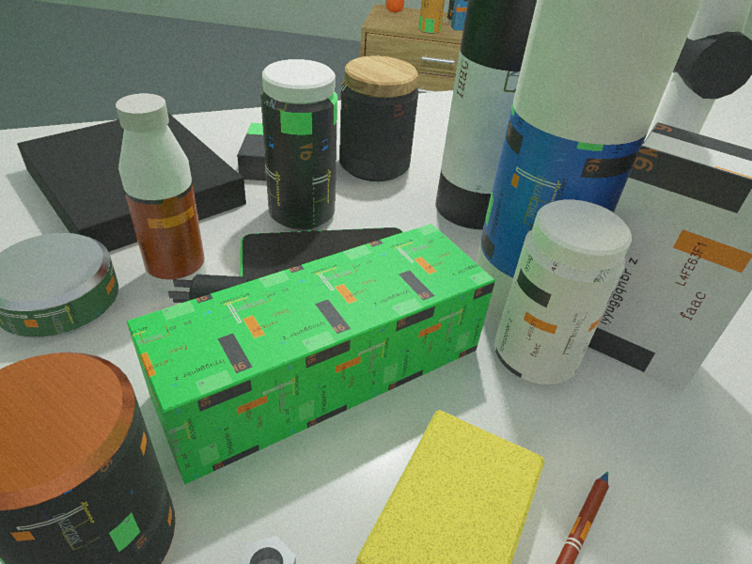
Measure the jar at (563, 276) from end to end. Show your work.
Real span ≈ 12.5 cm
Edges: (518, 375), (596, 205)
Span in pixels = √((596 - 518)² + (375 - 205)²) = 187 px
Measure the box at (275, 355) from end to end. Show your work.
Real span ≈ 21.5 cm
Edges: (153, 403), (486, 273)
Span in pixels = √((486 - 153)² + (403 - 273)²) = 357 px
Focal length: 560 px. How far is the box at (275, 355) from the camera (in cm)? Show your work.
Depth = focal length × real span / span in pixels = 560 × 21.5 / 357 = 33.7 cm
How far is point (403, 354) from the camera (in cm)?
36.5
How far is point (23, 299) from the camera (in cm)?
37.6
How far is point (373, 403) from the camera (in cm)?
37.4
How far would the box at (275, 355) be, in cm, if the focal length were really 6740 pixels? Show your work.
Depth = focal length × real span / span in pixels = 6740 × 21.5 / 357 = 405.9 cm
